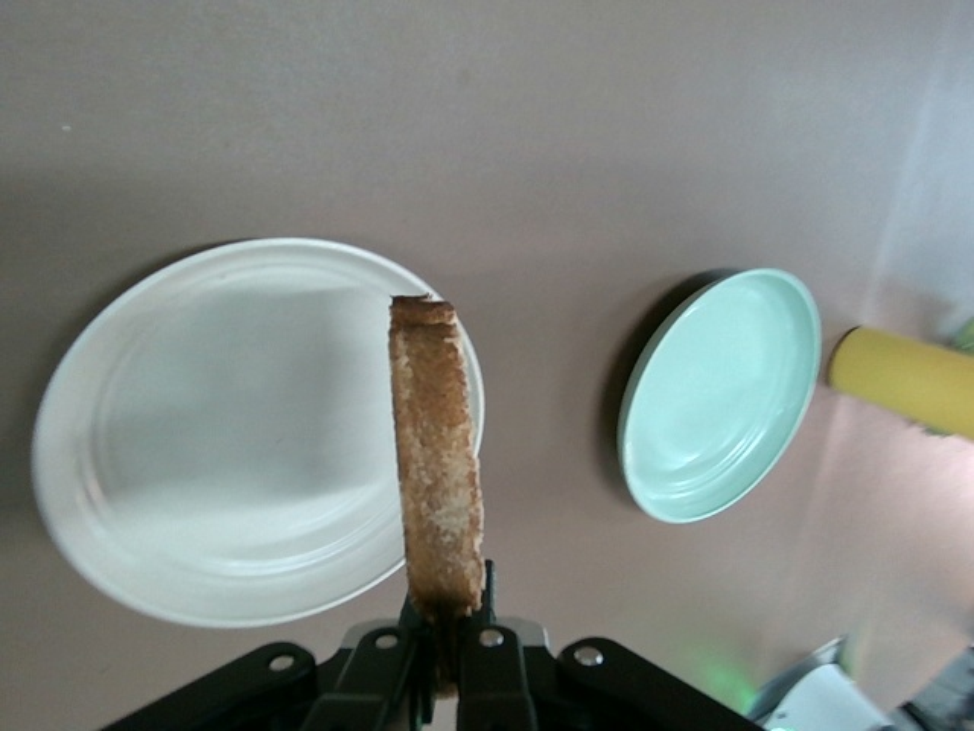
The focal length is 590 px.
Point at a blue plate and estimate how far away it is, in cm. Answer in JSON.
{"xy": [722, 384], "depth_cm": 45.7}
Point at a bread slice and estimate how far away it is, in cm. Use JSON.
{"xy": [434, 427], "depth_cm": 11.9}
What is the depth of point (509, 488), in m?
0.390
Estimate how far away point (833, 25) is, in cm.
39.2
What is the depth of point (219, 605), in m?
0.292
